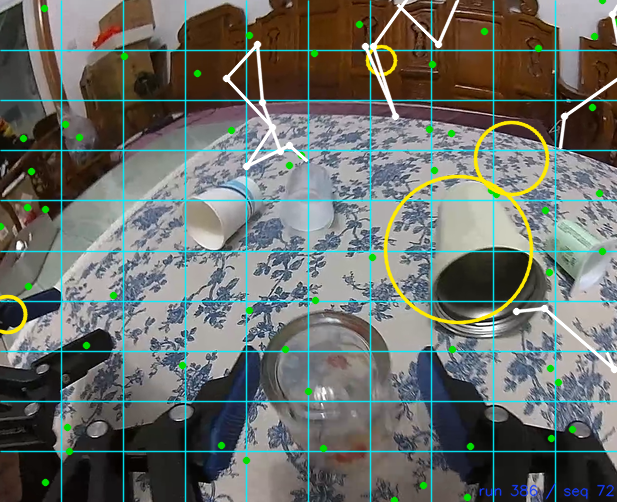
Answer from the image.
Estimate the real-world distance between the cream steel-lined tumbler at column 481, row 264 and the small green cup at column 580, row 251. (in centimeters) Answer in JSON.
{"estimate_cm": 11.6}
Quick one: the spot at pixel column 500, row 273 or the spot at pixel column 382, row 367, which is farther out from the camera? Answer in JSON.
{"estimate": "spot at pixel column 500, row 273"}
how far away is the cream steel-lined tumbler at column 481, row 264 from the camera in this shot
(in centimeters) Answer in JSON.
{"estimate_cm": 22.0}
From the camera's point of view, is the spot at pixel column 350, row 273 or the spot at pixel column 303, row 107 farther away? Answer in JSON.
{"estimate": "spot at pixel column 303, row 107"}
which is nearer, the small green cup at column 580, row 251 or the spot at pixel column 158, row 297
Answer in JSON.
{"estimate": "small green cup at column 580, row 251"}
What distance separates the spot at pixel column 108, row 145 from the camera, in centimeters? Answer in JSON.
{"estimate_cm": 147.1}
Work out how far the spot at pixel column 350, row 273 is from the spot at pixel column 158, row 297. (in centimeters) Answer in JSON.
{"estimate_cm": 21.2}
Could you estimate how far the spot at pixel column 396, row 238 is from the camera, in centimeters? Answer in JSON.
{"estimate_cm": 32.0}
